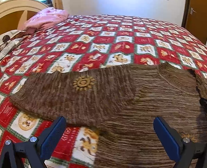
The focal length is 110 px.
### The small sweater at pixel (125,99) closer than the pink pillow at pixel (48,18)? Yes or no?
Yes

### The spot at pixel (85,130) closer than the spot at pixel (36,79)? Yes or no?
Yes

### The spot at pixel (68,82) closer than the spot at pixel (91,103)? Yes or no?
No

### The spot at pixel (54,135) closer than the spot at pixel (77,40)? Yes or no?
Yes

